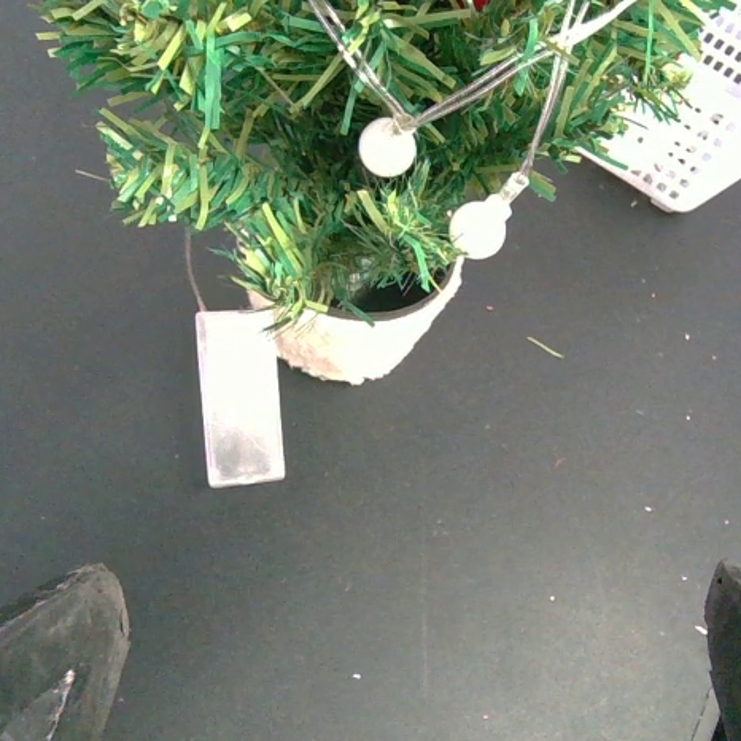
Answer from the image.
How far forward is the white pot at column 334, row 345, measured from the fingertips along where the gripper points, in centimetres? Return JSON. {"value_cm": 19.0}
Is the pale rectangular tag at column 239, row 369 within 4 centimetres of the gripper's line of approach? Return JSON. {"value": false}
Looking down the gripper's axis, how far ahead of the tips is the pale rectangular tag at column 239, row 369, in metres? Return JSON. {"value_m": 0.184}
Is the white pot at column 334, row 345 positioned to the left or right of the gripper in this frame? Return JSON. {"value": "left"}
